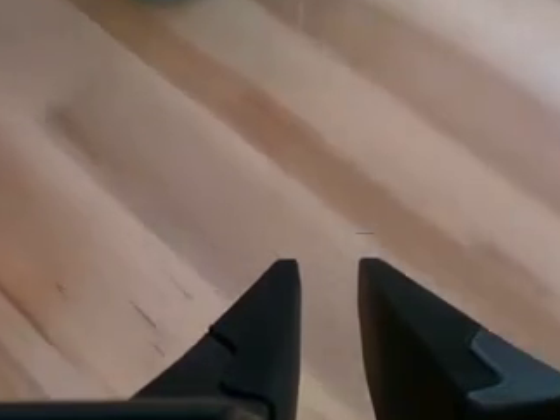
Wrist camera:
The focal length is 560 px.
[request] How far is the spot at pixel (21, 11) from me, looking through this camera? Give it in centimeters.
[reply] around 21.5 cm
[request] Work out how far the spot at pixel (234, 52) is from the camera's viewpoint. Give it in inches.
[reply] around 8.0 in
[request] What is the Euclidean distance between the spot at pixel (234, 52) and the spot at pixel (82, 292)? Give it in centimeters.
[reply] around 9.8 cm
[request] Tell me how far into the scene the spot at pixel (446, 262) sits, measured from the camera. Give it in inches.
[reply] around 6.9 in
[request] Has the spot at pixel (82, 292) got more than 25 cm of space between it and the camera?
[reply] no
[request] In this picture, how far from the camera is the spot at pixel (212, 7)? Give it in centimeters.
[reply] around 21.0 cm
